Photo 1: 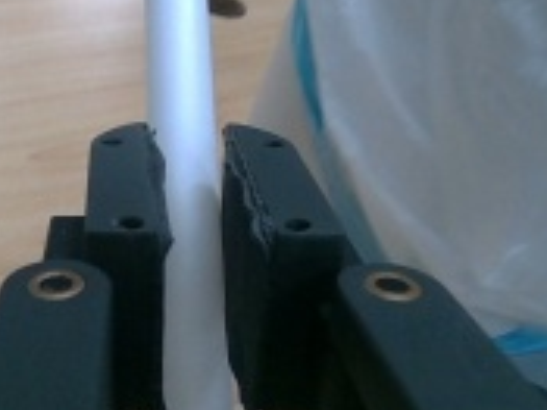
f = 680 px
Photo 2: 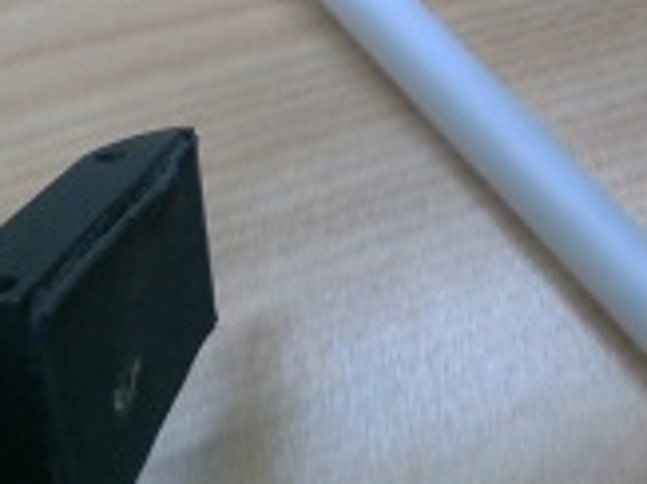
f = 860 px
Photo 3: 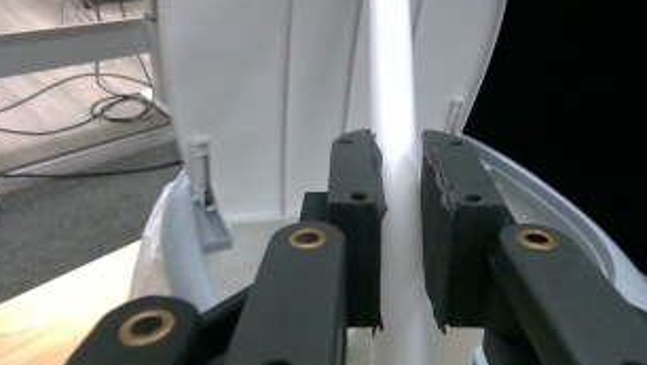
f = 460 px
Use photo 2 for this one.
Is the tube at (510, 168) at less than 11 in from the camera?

yep

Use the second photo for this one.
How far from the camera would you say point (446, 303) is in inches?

4.9

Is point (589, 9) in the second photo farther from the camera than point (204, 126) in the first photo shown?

yep

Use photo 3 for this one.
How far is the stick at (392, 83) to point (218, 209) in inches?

4.9

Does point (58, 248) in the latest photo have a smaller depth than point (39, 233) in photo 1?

nope

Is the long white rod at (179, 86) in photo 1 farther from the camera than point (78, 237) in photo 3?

nope

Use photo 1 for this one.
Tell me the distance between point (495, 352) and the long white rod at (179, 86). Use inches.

2.6

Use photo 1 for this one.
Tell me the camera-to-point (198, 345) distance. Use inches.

3.7

